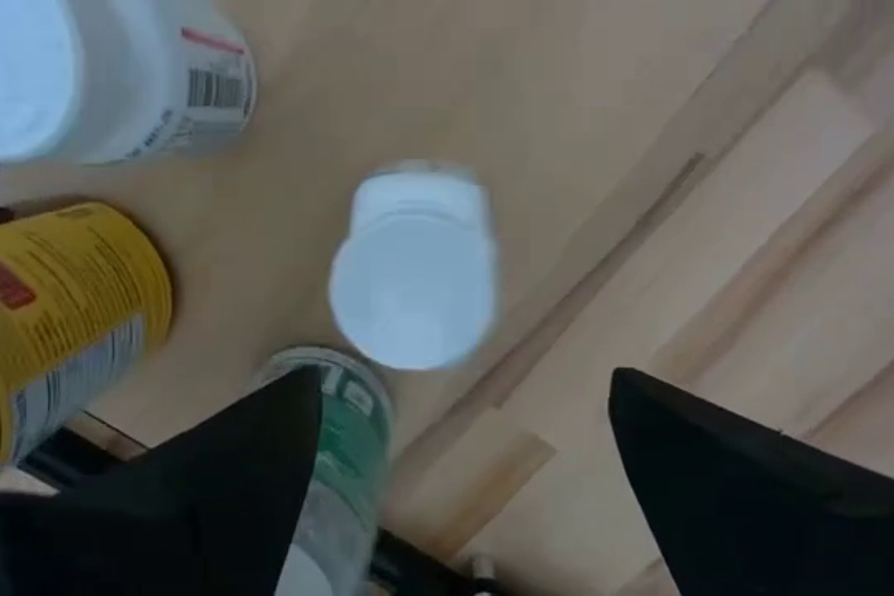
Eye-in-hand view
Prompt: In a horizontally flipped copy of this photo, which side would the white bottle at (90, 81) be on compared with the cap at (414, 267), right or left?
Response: right

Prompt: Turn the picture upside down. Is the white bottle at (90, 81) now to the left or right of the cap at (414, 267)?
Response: right

